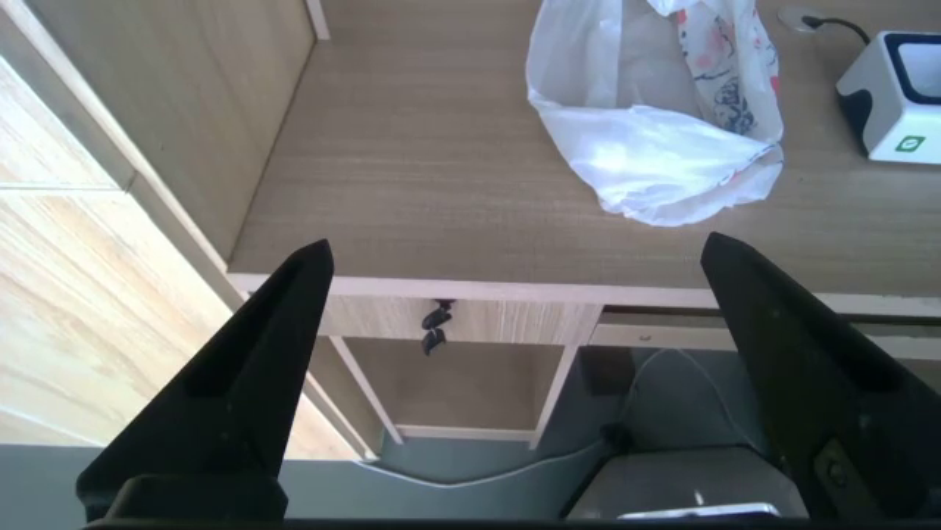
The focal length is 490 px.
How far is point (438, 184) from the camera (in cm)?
43.9
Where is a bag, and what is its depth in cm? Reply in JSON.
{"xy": [652, 86], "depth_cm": 50.7}
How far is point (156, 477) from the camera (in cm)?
6.7
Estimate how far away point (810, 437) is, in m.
0.09
